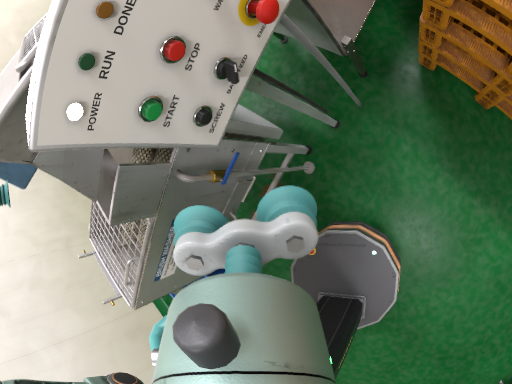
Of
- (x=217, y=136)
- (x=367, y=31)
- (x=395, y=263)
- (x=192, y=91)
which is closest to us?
(x=192, y=91)

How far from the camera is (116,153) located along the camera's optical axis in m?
0.93

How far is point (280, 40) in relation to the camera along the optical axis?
1.34 meters

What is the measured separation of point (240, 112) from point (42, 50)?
82.8 centimetres

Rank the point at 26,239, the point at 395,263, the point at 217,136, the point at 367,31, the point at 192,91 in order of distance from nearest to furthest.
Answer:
the point at 192,91 < the point at 217,136 < the point at 395,263 < the point at 367,31 < the point at 26,239

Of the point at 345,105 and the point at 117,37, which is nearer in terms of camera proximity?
the point at 117,37

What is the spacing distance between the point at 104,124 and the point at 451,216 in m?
1.38

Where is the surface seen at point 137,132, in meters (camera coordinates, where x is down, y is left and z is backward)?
(-0.077, 0.154, -0.288)

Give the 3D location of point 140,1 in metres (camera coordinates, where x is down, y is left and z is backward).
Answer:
(-0.196, 0.119, -0.180)

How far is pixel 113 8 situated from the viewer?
0.16m

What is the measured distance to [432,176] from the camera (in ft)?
3.30

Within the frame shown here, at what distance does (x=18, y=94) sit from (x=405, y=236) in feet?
4.87

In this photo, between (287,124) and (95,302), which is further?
(95,302)

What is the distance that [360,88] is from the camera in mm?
1150

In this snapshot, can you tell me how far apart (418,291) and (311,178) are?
909mm

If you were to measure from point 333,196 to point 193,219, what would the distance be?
4.198ft

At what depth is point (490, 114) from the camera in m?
0.78

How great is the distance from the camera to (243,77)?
0.37 meters

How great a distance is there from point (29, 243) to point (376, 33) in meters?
3.58

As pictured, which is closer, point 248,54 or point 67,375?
point 248,54

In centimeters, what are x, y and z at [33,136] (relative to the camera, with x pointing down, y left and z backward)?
(-5.8, 23.1, -17.7)

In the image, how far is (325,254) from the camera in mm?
1112

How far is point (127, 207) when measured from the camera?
0.57m
